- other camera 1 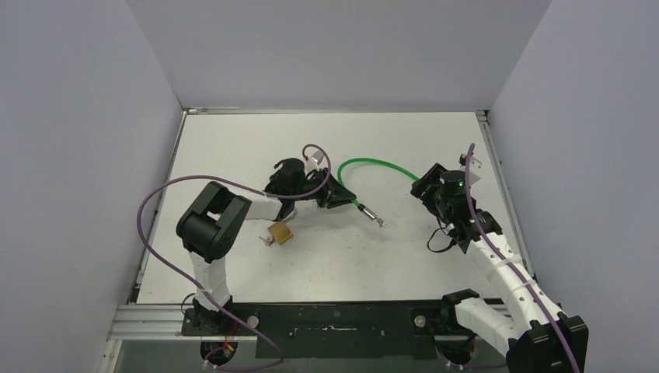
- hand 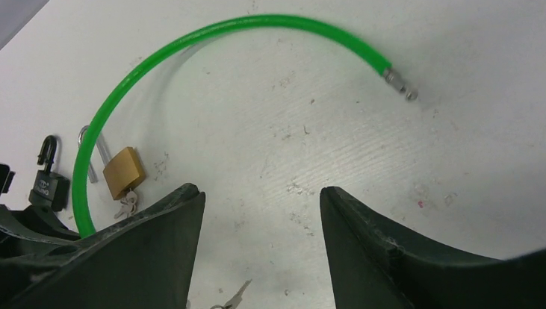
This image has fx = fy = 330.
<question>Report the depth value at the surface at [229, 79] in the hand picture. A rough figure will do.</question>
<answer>Approx. 35cm</answer>
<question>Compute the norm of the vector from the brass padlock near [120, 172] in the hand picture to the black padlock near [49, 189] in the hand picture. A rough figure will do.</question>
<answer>Approx. 14cm</answer>
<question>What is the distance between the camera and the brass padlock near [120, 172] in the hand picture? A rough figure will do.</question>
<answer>Approx. 40cm</answer>
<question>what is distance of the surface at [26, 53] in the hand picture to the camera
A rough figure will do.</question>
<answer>Approx. 54cm</answer>
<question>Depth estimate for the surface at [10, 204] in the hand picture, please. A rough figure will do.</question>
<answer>Approx. 54cm</answer>
